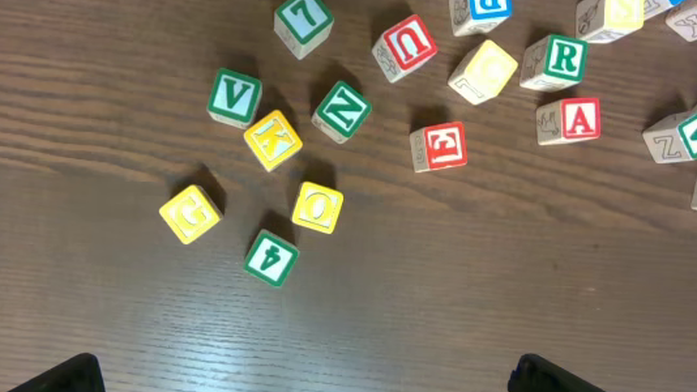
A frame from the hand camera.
**Seen from the camera, in which direction would pushing the block at (406, 46) sideways never bring it nearer to the yellow cube at (272, 139): left or right?**
right

**With image x growing to the right, if the target is the block at (406, 46) and the gripper is at the yellow cube at (272, 139), is the error (target x minus gripper x) positive or negative?**
positive

